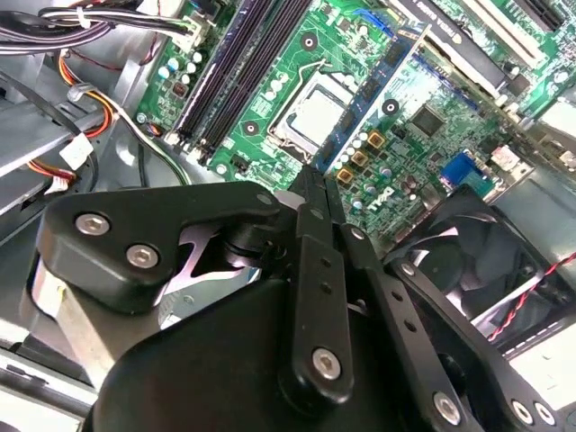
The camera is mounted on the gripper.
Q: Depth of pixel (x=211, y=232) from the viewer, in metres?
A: 0.101 m
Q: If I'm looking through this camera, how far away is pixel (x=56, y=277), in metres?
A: 0.072 m
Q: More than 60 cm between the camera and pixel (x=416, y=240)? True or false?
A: False
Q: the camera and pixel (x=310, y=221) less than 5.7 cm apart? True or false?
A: False
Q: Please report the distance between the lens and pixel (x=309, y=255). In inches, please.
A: 3.7 in
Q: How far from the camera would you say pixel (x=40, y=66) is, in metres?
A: 0.220 m
